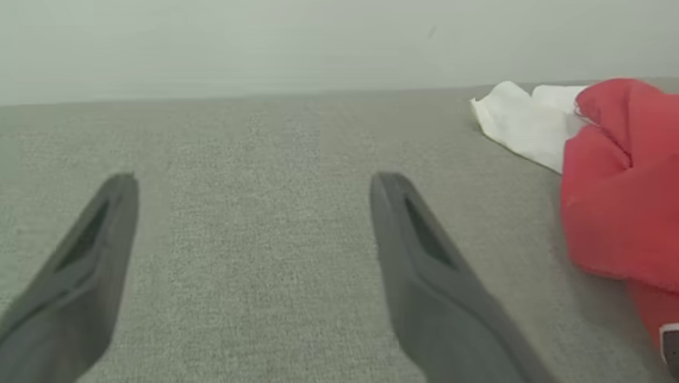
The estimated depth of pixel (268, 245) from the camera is 11.1 inches.
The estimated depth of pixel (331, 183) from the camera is 13.2 inches.
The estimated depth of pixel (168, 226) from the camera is 11.4 inches.
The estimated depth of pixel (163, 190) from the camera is 12.5 inches.
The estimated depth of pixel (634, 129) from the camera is 12.8 inches.
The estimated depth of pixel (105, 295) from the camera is 3.2 inches.
